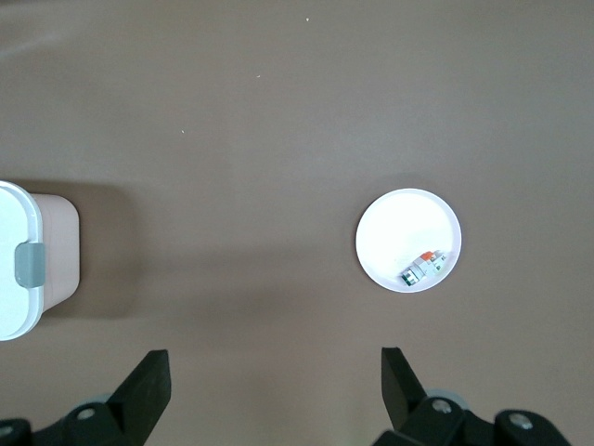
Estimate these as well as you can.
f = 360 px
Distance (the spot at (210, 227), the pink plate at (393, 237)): 33 centimetres
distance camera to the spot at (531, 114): 62 centimetres
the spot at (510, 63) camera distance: 61 centimetres
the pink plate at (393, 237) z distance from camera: 64 centimetres
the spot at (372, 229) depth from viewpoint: 64 centimetres
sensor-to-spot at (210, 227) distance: 66 centimetres
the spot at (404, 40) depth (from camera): 62 centimetres
